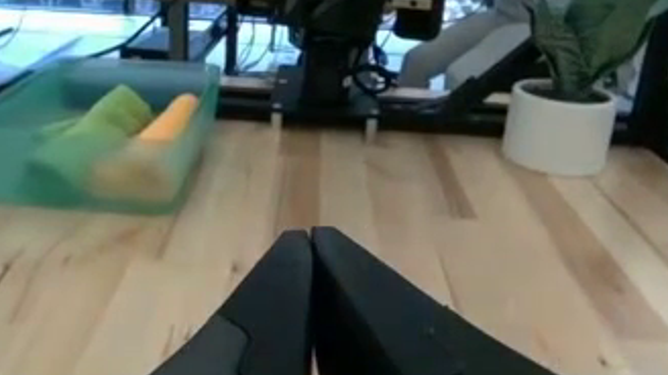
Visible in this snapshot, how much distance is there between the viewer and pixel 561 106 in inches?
26.04

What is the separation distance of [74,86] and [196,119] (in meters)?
0.21

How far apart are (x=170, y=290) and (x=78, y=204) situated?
0.457 feet

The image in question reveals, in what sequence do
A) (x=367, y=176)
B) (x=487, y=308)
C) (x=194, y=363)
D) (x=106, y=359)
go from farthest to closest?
1. (x=367, y=176)
2. (x=487, y=308)
3. (x=106, y=359)
4. (x=194, y=363)

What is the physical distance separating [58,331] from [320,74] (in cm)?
44.6

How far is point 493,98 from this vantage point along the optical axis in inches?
31.75

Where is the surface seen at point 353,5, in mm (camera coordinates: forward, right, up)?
(545, 15, 151)

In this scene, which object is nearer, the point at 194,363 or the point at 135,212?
the point at 194,363

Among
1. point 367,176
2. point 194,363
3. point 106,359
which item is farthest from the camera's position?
point 367,176

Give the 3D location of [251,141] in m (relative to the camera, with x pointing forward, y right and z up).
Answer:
(0.672, -0.086, 0.047)

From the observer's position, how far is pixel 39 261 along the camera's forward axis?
43.1 cm

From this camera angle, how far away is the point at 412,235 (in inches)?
20.66

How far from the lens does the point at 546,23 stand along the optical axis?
67.0cm

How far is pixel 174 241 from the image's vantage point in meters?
0.47

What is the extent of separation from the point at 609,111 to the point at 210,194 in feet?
1.29

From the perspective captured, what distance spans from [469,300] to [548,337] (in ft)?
0.17

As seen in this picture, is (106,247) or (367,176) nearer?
(106,247)

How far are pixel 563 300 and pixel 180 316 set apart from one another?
25.1 centimetres

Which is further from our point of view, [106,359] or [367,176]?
[367,176]

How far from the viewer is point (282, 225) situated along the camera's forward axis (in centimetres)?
51.5

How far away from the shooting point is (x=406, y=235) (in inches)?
20.62

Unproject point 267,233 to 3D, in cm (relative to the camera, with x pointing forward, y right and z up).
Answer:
(50.2, -5.2, -3.4)

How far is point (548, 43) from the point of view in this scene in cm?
68.2
